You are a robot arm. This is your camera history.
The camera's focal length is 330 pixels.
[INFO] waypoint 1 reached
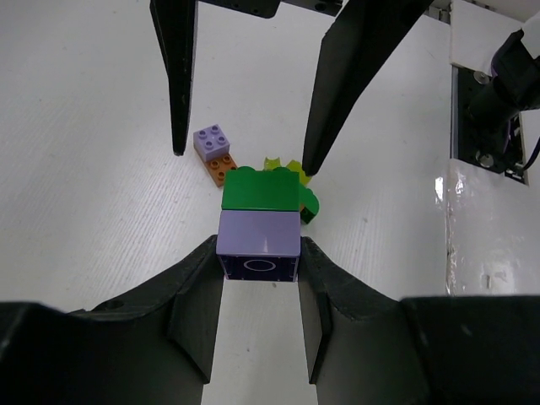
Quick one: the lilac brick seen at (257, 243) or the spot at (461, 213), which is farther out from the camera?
the spot at (461, 213)

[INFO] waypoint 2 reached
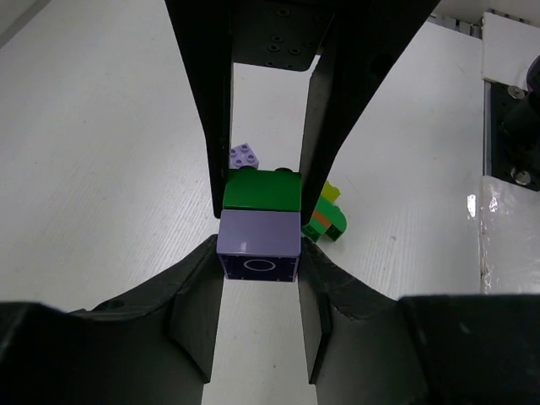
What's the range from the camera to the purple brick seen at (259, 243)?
12.3 cm

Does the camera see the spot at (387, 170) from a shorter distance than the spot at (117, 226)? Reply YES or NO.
NO

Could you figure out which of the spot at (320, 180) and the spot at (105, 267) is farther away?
the spot at (105, 267)

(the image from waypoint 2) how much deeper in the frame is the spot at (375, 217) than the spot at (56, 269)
7.7 cm

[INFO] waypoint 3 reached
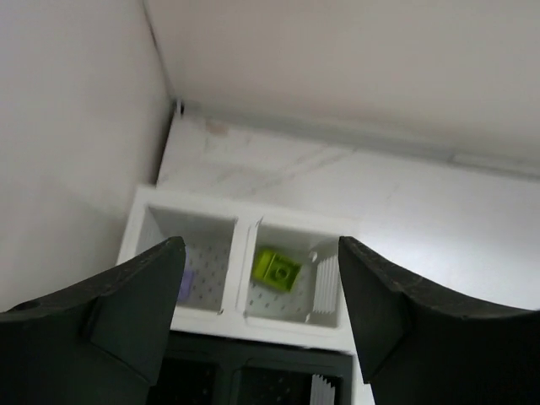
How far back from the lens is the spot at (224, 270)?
36.1 cm

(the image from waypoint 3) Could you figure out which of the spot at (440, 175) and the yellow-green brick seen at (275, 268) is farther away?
the spot at (440, 175)

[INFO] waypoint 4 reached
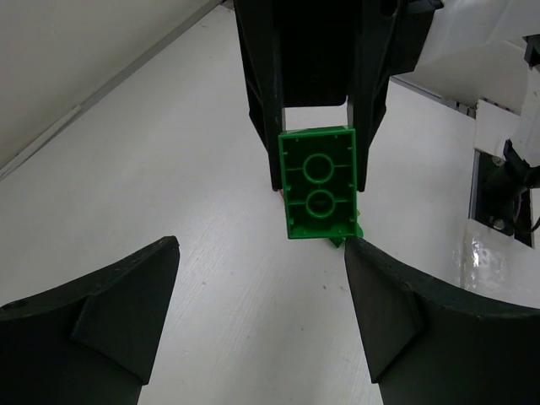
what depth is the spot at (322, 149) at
14.0 cm

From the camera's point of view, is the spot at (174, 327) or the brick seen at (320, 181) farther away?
the spot at (174, 327)

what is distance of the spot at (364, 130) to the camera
14.6 cm

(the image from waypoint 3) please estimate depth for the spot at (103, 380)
8.0 cm

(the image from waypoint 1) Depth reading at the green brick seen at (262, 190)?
13.5 cm

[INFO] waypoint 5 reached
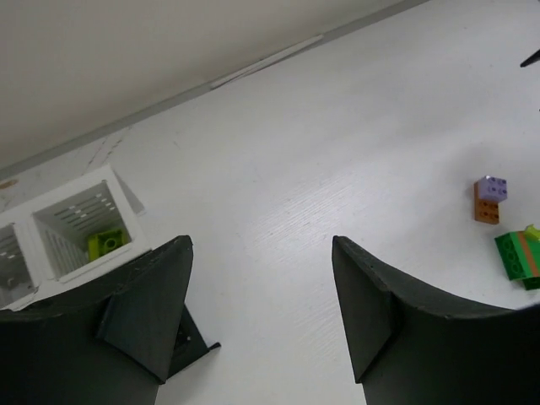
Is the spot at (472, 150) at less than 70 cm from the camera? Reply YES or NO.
YES

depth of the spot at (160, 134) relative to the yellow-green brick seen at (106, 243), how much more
11.2 cm

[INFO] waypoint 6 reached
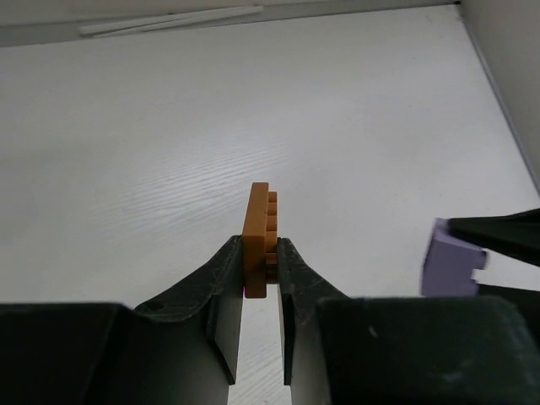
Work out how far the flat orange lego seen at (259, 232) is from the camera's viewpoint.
13.7 cm

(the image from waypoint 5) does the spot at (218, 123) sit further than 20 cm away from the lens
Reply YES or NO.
YES

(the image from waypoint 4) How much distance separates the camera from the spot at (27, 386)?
6.3 cm

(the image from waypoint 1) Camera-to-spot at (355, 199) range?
42.3 cm

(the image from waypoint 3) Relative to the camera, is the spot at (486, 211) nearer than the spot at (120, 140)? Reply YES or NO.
NO

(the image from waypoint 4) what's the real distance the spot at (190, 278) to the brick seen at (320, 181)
35.6 cm

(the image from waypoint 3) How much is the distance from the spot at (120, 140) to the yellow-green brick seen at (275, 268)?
19.9 cm

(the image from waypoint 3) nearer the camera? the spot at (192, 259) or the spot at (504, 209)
the spot at (192, 259)

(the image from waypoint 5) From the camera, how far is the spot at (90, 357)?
6.9 cm

